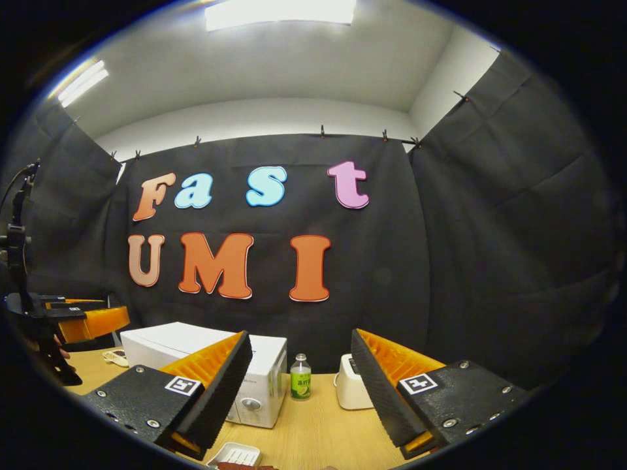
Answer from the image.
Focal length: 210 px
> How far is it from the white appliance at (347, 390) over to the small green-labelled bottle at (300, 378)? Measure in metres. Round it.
0.15
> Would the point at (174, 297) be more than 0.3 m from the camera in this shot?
yes
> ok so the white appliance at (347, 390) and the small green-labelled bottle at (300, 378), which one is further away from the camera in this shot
small green-labelled bottle
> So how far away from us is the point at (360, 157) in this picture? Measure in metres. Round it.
0.98
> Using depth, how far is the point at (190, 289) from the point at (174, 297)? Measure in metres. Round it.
0.11
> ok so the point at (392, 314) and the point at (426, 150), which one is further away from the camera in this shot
point at (426, 150)
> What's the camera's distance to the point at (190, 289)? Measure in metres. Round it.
0.77
